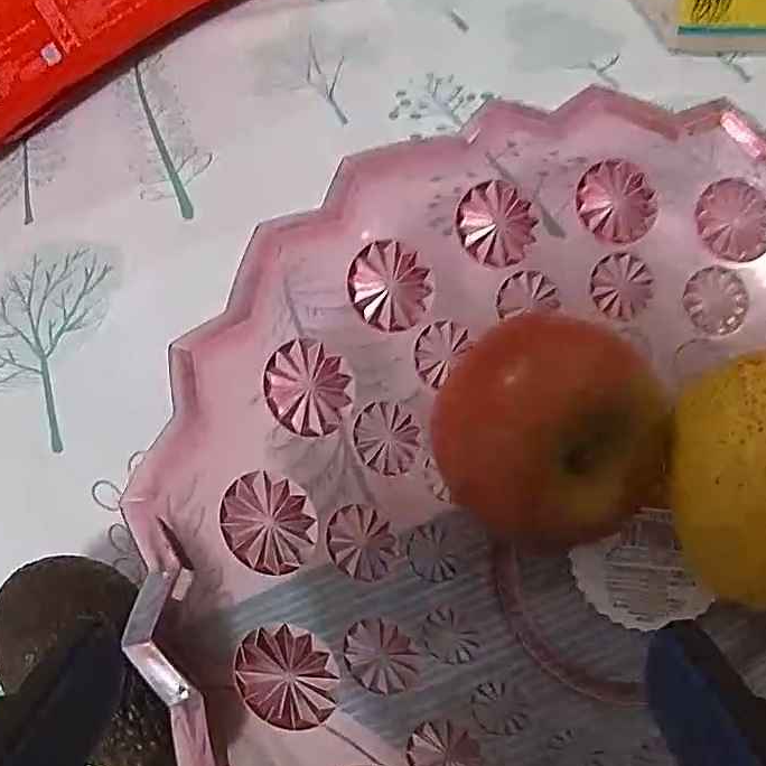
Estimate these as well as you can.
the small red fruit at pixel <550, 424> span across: 6.4 centimetres.
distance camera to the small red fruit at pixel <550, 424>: 17.1 centimetres.
